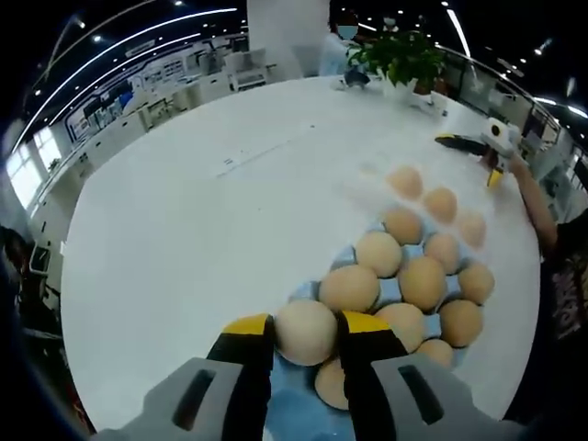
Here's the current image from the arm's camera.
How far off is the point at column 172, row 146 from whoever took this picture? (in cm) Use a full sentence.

From where the picture was taken, the point at column 172, row 146 is about 40.2cm away.

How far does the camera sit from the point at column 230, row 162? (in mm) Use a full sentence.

The z-distance from the camera to the point at column 230, row 162 is 315mm.

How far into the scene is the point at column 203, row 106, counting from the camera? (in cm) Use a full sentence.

The camera is separated from the point at column 203, row 106 by 64.4cm.

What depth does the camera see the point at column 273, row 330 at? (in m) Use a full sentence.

The camera is separated from the point at column 273, row 330 by 0.095m.

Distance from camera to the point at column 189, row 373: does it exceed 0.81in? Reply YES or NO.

YES

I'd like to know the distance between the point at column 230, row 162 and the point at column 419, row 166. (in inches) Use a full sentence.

A straight line from the point at column 230, row 162 to the point at column 419, row 166 would be 12.4in long.

